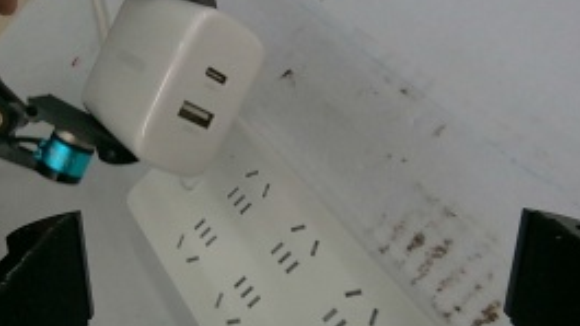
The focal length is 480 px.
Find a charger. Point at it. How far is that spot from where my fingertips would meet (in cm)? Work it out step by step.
Where the fingertips would meet: pixel (284, 230), depth: about 11.2 cm
Charger: pixel (171, 77), depth: about 12.8 cm
Forward = object depth - fingertip depth = 12.8 - 11.2 = 1.6 cm
Right of the fingertips: about -2.9 cm
Down from the fingertips: about -4.0 cm
Total distance = sqrt(forward^2 + right^2 + down^2) = sqrt(1.6^2 + (-2.9)^2 + (-4.0)^2) = 5.2 cm
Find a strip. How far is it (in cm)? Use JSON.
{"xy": [309, 324], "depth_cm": 21.4}
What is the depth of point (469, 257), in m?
0.220
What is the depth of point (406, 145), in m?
0.252
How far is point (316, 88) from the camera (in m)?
0.289
